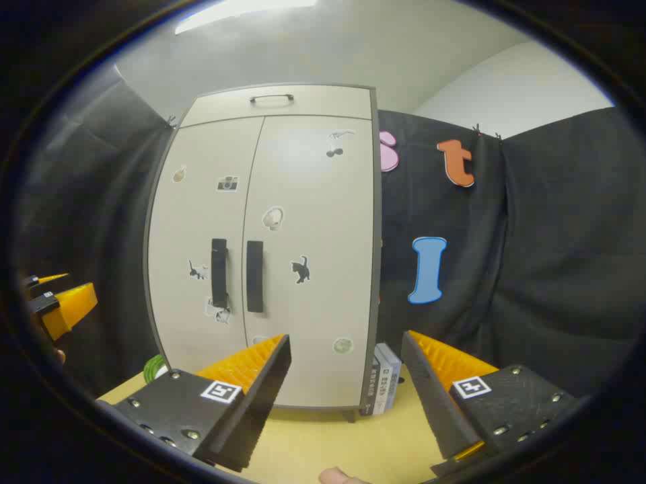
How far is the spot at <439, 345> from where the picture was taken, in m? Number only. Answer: 0.121
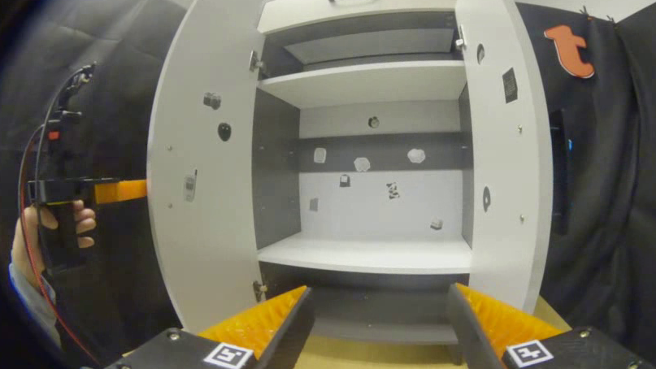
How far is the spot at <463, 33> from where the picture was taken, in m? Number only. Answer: 0.381
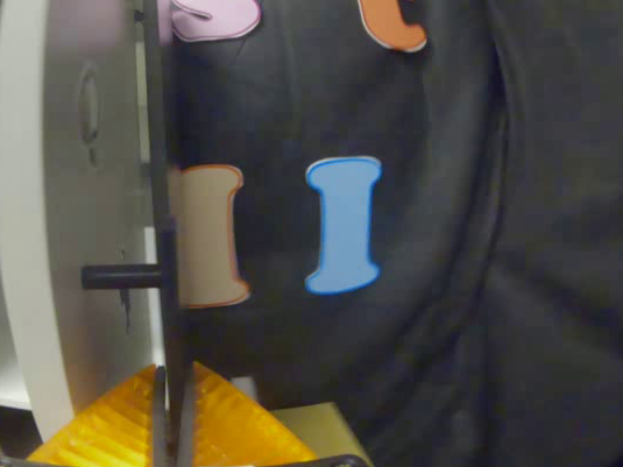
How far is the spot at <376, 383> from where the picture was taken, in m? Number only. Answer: 0.879
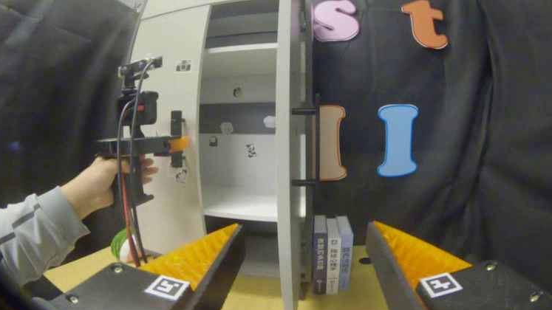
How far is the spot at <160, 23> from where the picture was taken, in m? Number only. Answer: 0.533
